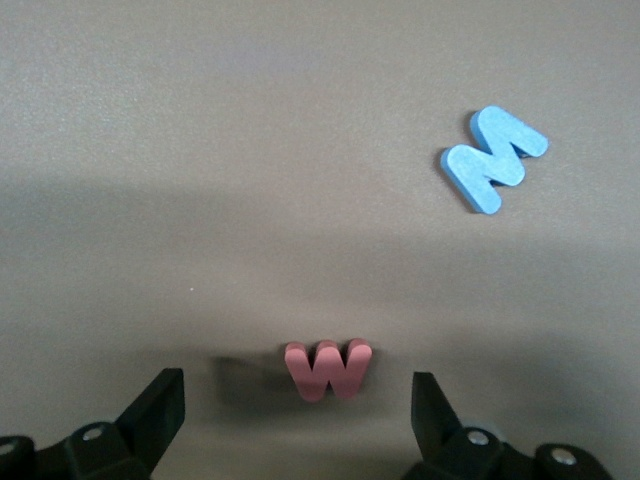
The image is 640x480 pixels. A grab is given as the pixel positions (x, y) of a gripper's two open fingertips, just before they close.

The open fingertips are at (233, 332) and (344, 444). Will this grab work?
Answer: No

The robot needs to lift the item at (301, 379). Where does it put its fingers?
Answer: [[326, 315], [330, 417]]

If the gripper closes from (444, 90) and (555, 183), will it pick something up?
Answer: Yes

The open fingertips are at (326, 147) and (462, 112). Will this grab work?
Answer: No

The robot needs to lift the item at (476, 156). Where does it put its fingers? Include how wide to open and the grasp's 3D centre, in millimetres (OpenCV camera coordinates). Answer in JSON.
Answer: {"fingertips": [[438, 113], [531, 199]], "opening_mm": 54, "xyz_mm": [68, -36, 160]}

